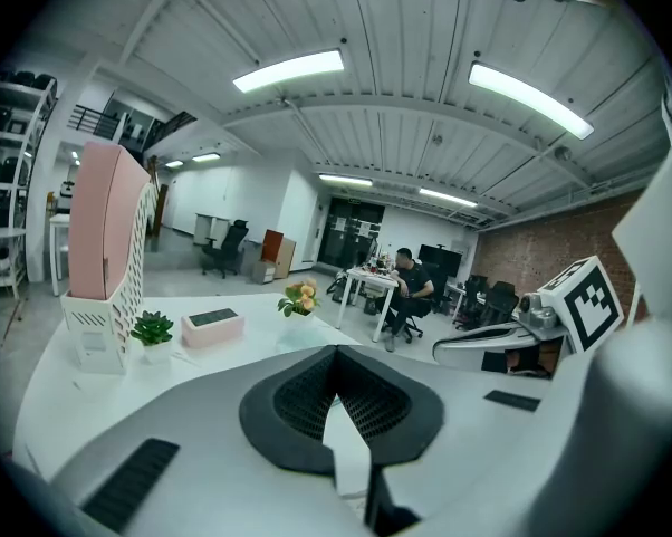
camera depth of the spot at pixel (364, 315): 9.0 feet
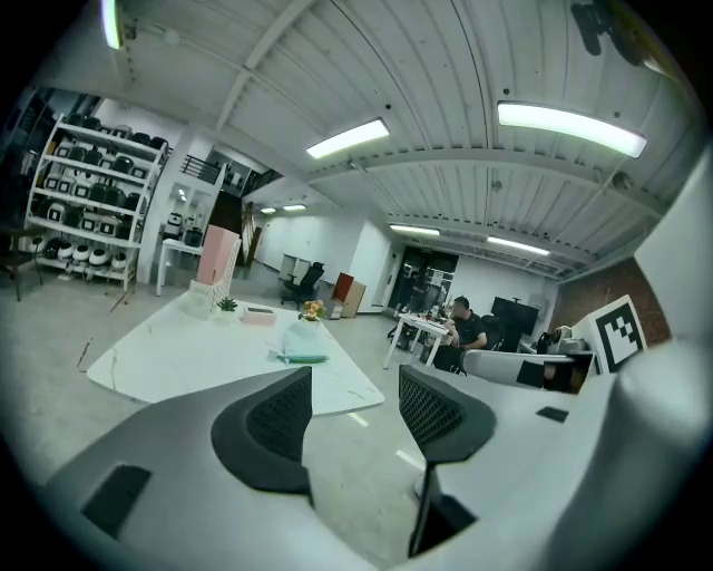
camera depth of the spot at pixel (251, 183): 13.2 feet
